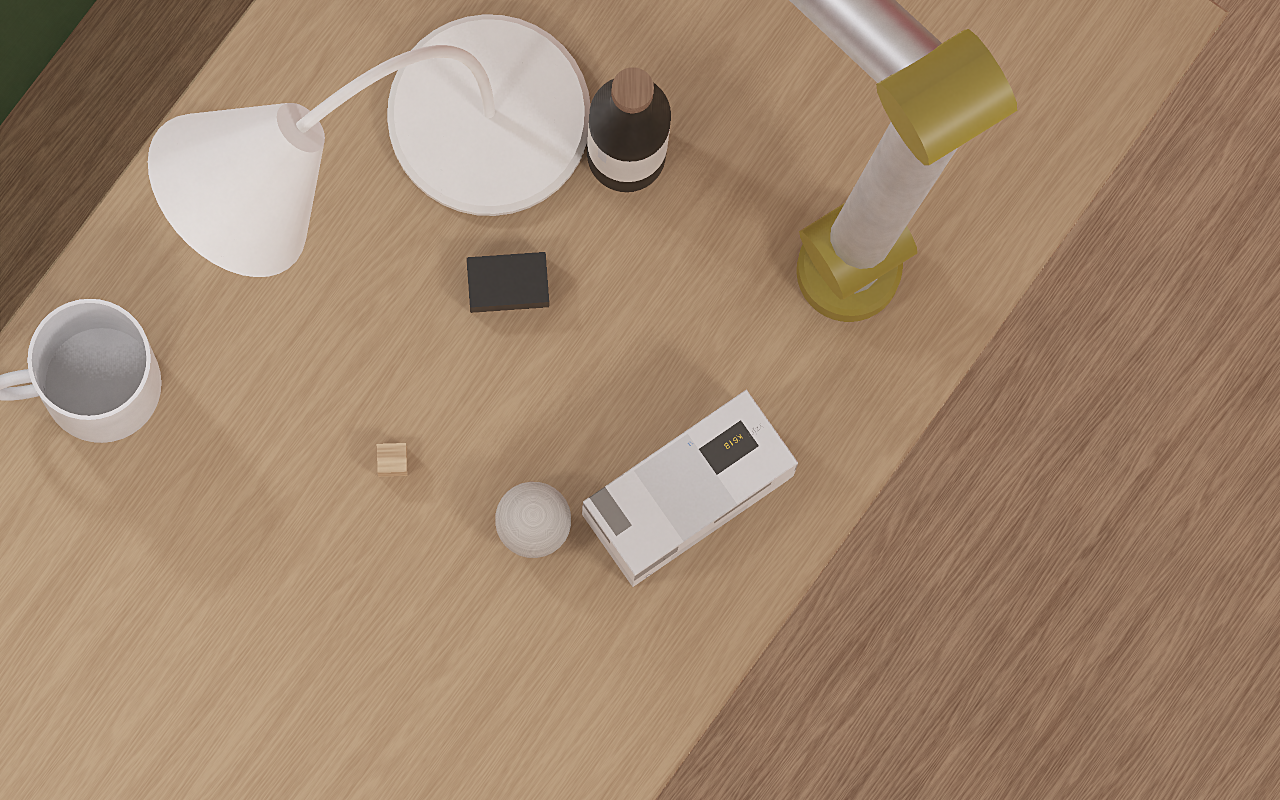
From where this photo was taken, how far away is the mug at (90, 371), in meters? Format: JSON
Answer: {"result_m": 3.84}
Please tell me the depth of the spot at (507, 510) as seen from the camera. Report lengths in meters. Format: JSON
Answer: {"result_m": 3.78}
Is it the spot at (128, 25) or the box at (689, 488) that's farther from the camera? Format: JSON
Answer: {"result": "spot at (128, 25)"}
Depth to the cube at (392, 459), please. Report lengths in meters. Format: JSON
Answer: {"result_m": 3.82}
What is the distance between the camera and the spot at (550, 171), in meters? Format: JSON
Answer: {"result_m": 3.86}
Say the depth of the ball at (533, 519). Report lengths in meters. Format: JSON
Answer: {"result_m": 3.78}
Which of the spot at (980, 582) and the spot at (122, 391) is the camera farther from? Format: JSON
Answer: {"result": "spot at (980, 582)"}
